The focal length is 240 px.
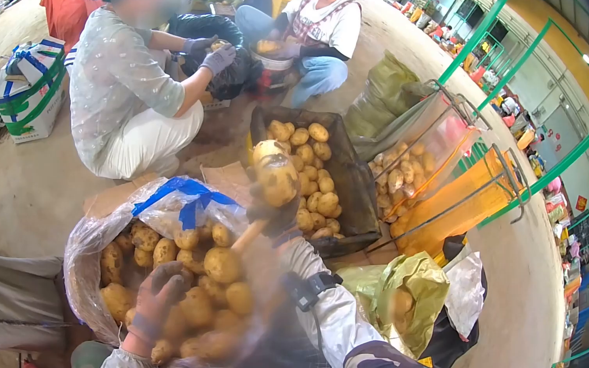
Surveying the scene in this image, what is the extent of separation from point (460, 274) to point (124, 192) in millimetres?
1318

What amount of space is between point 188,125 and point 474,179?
1.70 m

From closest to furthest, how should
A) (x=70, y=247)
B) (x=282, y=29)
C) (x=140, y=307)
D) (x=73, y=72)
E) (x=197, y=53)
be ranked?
1. (x=140, y=307)
2. (x=70, y=247)
3. (x=73, y=72)
4. (x=197, y=53)
5. (x=282, y=29)

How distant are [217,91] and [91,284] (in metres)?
0.84

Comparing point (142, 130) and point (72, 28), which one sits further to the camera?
point (72, 28)

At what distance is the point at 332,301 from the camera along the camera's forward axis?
0.35m

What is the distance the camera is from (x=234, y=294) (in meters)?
0.53

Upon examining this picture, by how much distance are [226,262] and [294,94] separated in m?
1.04

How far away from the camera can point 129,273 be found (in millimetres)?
550

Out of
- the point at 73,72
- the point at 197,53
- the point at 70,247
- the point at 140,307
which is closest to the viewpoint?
the point at 140,307

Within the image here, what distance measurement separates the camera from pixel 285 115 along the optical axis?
3.362 feet

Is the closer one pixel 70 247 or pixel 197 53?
pixel 70 247

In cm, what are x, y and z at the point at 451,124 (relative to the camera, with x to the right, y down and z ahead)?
(100.9, -38.2, 126.0)

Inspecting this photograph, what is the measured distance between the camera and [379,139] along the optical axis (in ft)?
3.62

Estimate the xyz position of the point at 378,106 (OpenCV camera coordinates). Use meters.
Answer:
(0.446, -0.406, 1.170)

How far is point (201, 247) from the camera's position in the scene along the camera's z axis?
0.60 meters

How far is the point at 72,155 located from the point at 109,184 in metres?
0.25

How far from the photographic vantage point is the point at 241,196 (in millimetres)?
637

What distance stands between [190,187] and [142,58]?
0.35 meters

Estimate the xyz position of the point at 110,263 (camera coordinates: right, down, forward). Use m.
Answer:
(-0.472, 0.205, 0.462)

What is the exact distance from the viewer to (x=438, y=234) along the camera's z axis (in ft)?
3.58

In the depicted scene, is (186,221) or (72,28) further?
(72,28)

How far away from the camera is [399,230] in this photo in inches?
44.33
